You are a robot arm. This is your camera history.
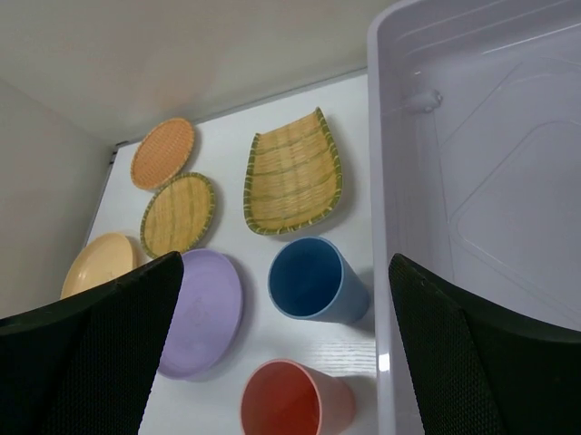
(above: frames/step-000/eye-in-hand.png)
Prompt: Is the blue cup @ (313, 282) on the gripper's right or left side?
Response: right

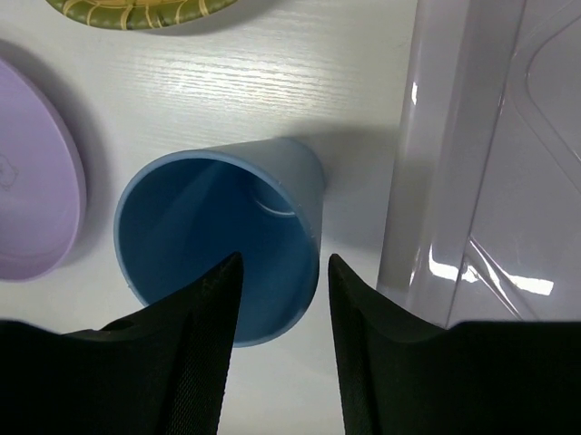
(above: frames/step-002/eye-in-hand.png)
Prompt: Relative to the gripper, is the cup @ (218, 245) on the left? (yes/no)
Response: yes

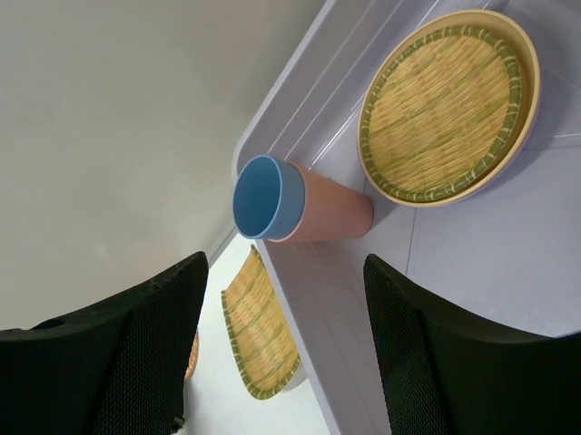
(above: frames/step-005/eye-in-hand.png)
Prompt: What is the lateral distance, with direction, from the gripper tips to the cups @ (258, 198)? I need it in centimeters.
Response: left by 4.1 centimeters

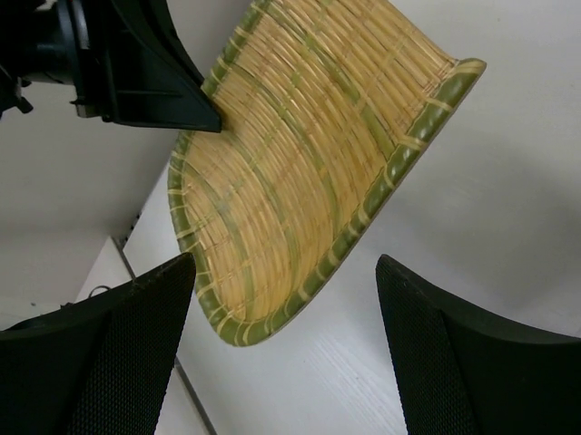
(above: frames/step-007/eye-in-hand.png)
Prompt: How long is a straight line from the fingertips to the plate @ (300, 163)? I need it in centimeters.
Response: approximately 7.4 centimeters

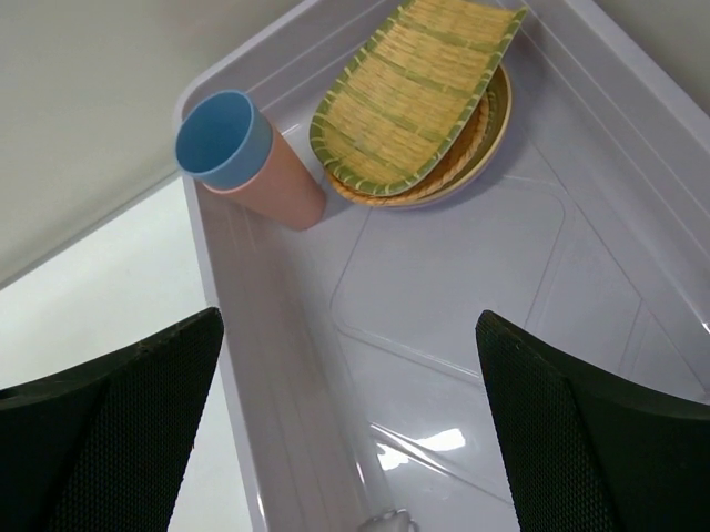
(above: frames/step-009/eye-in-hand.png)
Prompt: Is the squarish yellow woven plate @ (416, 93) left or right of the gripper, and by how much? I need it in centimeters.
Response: right by 5.6 centimeters

